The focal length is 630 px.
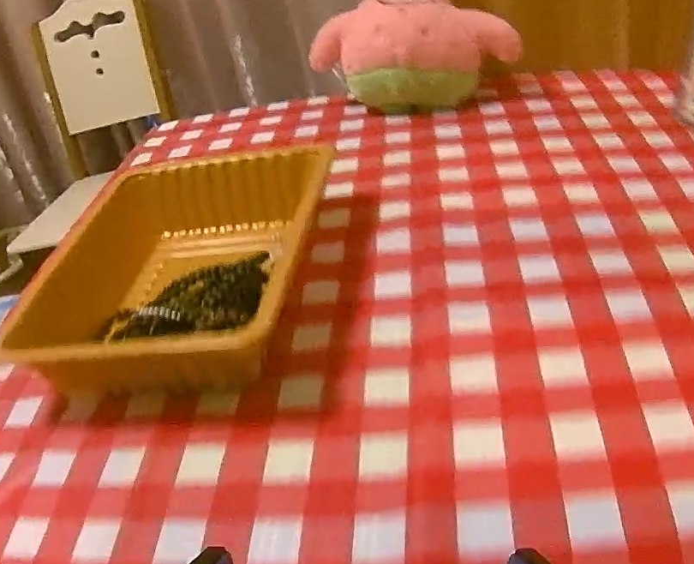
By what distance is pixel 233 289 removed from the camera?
1.540 ft

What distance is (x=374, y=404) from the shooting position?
1.230 feet

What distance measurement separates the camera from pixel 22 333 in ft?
1.352

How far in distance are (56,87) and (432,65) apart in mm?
1383

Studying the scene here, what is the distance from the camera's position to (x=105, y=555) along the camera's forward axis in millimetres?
314

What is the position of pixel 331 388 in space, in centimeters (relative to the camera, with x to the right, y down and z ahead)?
(-1.0, 6.5, 39.2)

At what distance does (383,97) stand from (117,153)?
1.316 meters

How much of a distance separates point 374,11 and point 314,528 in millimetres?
575

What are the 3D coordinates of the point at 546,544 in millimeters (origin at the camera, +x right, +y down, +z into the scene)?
(94, 120, 272)

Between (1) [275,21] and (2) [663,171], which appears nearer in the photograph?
(2) [663,171]

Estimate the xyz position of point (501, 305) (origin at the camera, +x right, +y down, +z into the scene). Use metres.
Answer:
(0.103, 0.014, 0.423)

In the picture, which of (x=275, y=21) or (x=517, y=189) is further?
(x=275, y=21)

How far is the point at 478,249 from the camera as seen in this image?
486mm

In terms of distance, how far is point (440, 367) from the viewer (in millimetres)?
386

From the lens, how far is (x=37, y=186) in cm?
192.5

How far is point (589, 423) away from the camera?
326 mm

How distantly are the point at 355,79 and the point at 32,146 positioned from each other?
1527 mm

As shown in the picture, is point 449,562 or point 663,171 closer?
point 449,562

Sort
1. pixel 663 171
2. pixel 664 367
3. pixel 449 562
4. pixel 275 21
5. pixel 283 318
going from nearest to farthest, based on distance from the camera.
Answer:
pixel 449 562, pixel 664 367, pixel 283 318, pixel 663 171, pixel 275 21

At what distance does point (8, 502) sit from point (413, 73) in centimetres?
57.0

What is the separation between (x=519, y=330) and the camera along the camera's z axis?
400 millimetres

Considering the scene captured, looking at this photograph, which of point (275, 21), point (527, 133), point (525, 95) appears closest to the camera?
point (527, 133)

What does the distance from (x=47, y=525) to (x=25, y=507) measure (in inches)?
1.10
